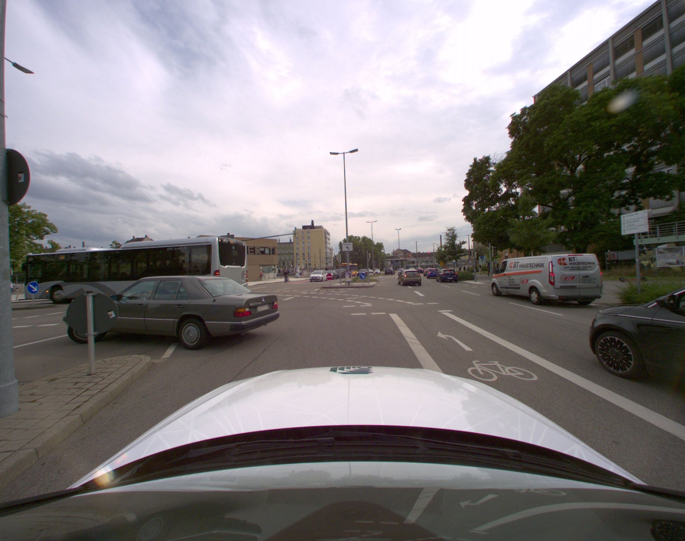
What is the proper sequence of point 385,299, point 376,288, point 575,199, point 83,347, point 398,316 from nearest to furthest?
point 83,347 → point 398,316 → point 385,299 → point 376,288 → point 575,199

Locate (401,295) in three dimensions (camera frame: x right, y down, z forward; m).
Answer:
(3.32, 1.39, 14.43)

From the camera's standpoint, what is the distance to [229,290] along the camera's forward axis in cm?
601

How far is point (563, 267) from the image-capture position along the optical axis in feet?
29.4

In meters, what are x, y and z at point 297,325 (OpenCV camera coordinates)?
(-1.26, 1.50, 7.18)

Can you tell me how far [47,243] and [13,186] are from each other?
86969 mm

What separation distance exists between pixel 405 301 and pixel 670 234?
74.4 feet

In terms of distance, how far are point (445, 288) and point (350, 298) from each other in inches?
340

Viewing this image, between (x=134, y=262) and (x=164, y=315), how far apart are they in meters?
13.9

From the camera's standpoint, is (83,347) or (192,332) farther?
(83,347)

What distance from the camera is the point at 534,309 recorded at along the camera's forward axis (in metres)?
8.85

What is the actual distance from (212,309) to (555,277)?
35.9ft

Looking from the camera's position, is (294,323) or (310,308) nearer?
(294,323)

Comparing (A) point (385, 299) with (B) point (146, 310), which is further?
(A) point (385, 299)

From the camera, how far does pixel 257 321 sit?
16.9ft

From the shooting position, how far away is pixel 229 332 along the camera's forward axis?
4942 mm

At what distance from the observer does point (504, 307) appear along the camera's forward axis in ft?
31.3

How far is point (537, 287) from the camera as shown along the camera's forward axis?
1021cm

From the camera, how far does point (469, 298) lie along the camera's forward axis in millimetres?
12525

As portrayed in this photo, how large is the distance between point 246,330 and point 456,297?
11.1 metres

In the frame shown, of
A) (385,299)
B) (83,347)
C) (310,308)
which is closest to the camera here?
(83,347)

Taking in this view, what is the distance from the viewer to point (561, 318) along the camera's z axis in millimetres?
7310

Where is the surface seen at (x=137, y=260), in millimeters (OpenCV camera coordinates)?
(-12726, -644, 16228)
